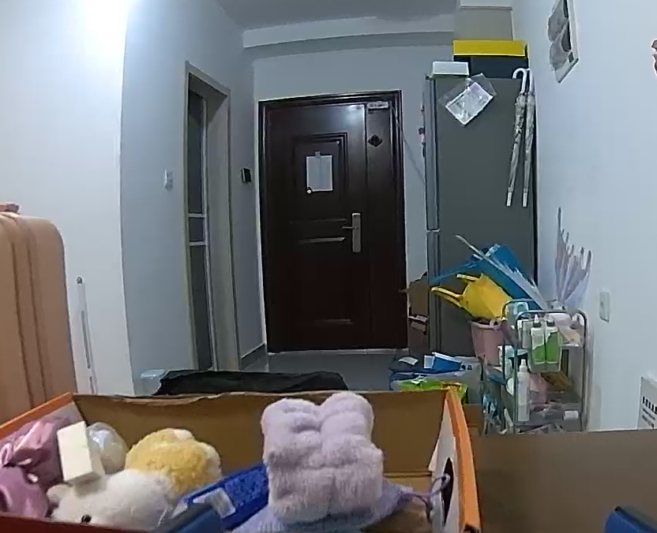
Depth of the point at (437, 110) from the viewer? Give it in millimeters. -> 2922 millimeters.
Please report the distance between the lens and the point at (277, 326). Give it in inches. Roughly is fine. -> Close to 193 inches.
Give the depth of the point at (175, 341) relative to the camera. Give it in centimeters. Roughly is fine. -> Estimated at 331 centimeters.
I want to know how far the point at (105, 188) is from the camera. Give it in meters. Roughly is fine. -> It's 2.72 meters away.
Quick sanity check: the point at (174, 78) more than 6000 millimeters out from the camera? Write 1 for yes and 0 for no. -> 0
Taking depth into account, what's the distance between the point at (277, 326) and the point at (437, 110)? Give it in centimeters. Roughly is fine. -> My estimate is 256 centimeters.
